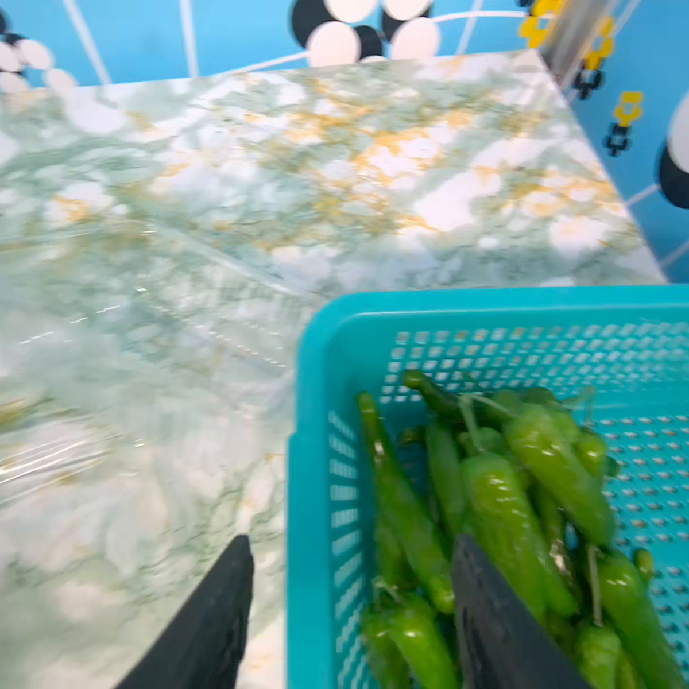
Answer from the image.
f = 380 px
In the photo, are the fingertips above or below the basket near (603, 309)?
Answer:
below
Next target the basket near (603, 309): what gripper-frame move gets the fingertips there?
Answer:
0.131 meters right, 0.013 meters up, 0.118 meters forward
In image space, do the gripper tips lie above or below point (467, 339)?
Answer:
below
